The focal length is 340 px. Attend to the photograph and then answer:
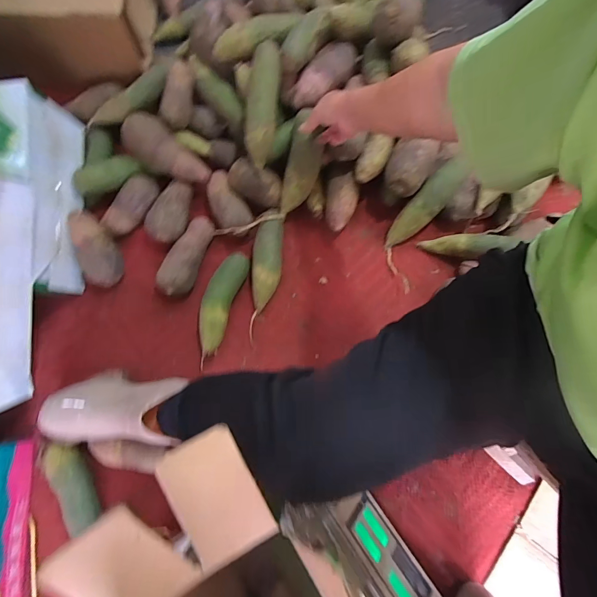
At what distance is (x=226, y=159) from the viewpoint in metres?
0.721

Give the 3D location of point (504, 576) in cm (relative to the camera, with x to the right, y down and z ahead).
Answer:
(38.7, 52.1, 63.8)

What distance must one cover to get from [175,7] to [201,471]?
3.570ft

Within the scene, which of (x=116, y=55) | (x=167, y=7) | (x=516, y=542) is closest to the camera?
(x=516, y=542)

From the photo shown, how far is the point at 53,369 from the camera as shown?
63.1cm

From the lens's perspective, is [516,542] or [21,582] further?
[516,542]

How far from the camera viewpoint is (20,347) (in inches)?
21.23

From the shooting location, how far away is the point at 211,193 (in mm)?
705

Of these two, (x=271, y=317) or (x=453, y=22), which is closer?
(x=271, y=317)

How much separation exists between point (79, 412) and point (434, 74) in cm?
65.5

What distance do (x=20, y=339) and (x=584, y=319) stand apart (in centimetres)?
70.0

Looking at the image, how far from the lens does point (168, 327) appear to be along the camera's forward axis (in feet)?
2.200

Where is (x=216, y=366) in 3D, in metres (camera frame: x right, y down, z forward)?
(-0.157, 0.131, 0.649)

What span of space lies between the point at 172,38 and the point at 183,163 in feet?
1.391

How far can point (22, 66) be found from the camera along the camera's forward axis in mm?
763

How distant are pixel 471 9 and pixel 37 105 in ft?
3.424

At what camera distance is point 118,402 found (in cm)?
52.4

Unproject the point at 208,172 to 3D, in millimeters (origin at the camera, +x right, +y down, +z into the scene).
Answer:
(-186, -262, 705)

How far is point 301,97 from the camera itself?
0.633m

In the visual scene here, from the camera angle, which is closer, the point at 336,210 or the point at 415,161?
the point at 415,161

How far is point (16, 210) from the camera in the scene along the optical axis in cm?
51.2

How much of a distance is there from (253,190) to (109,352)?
0.423 metres

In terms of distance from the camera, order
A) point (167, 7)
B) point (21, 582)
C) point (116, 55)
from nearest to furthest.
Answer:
point (21, 582), point (116, 55), point (167, 7)
